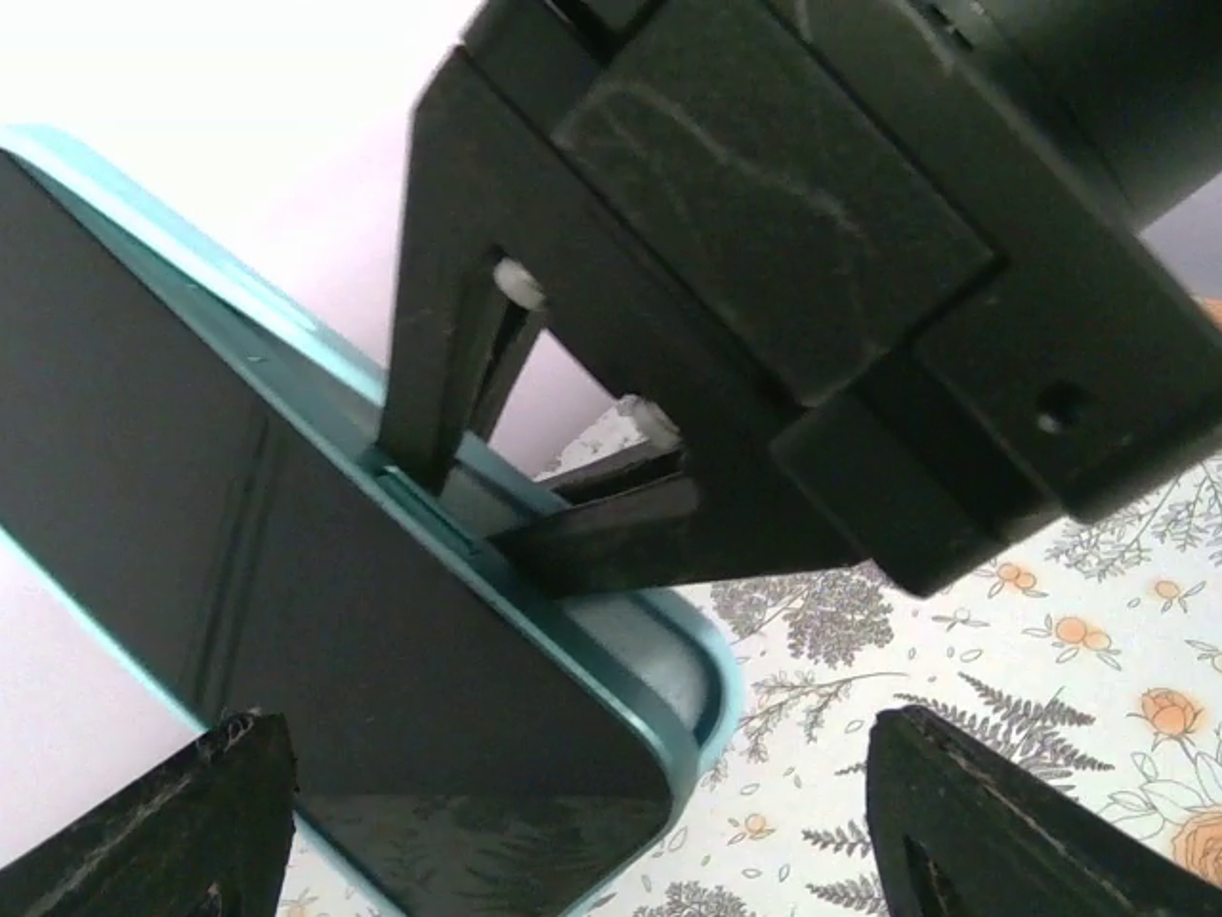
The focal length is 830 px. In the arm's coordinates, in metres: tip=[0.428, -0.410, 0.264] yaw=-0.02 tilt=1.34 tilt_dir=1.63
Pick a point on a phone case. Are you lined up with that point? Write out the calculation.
Phone case: at (610, 635)
Spot straight below the gripper: (626, 838)
Error right in the image ≈ 0.004 m
Error up in the image ≈ 0.020 m
Image right, in the arm's axes = (cos(yaw), sin(yaw)) = (cos(-0.02), sin(-0.02)) = (1.000, -0.020)
Image up, in the arm's axes = (-sin(yaw), cos(yaw)) = (0.020, 1.000)
Move = error right × image right + error up × image up = 0.004 × (1.000, -0.020) + 0.020 × (0.020, 1.000) = (0.004, 0.020) m
New position = tip + move = (0.428, -0.410) + (0.004, 0.020) = (0.432, -0.390) m
Distance to move = √(0.004² + 0.020²) = 0.02040 m
Lined up (within 0.02 m)? 0.02040 ≥ 0.02, so no
